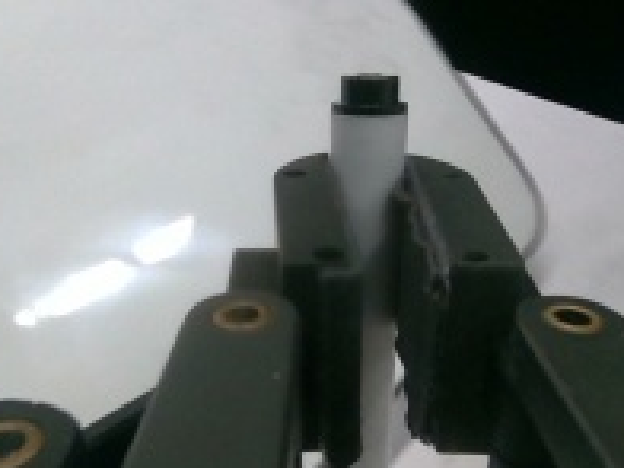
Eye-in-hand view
Input: Out of the spot at column 460, row 138 and the spot at column 55, row 58, which one is the farther away?
Output: spot at column 460, row 138
Input: i need the depth for the spot at column 176, row 237
(Unit: centimeters) No need to be exact.
Output: 24
Input: Does the spot at column 163, row 310 sit beyond the 10 cm mark from the camera?
Output: yes
